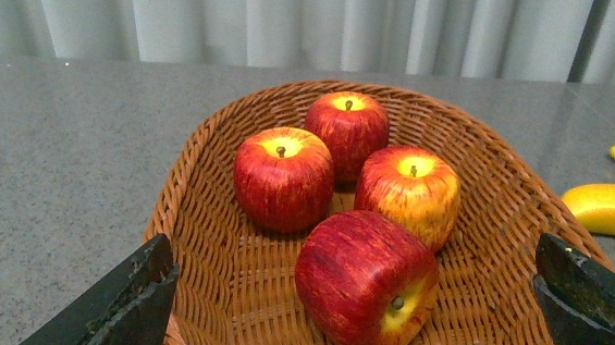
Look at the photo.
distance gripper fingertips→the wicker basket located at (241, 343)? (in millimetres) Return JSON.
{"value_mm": 161}
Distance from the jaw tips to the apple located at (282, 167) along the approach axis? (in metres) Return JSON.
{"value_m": 0.158}
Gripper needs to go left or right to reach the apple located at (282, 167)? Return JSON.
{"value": "left"}
